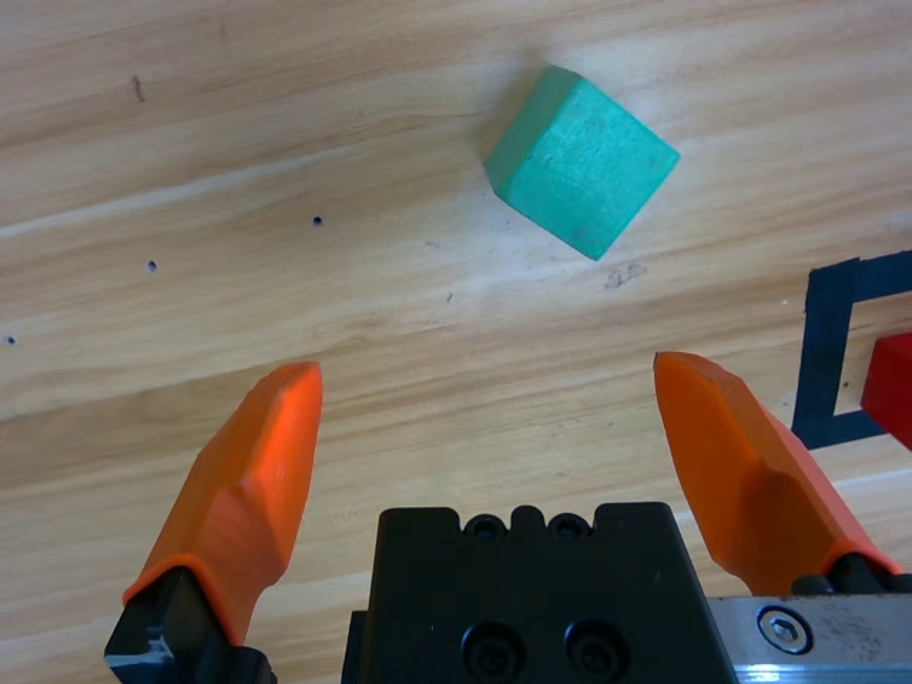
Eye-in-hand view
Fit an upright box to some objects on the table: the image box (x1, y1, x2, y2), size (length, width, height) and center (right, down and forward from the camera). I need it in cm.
1. green cube: [486, 67, 680, 259], [4.1, 3.9, 4.1], [3.7, -6.0, 18.2] cm

